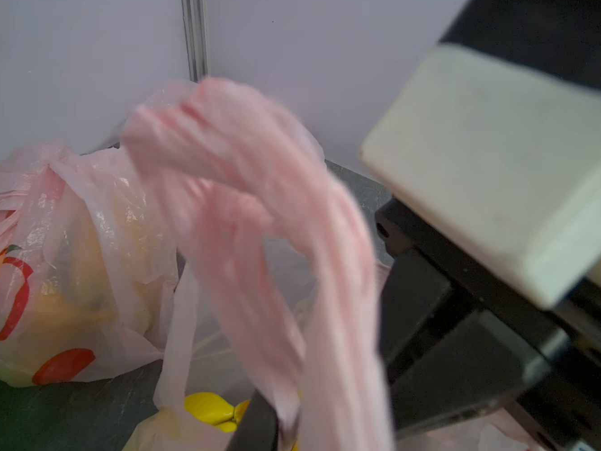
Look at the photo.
Are my fingertips within 170 mm of the bag at (52, 253)? Reply YES or NO. NO
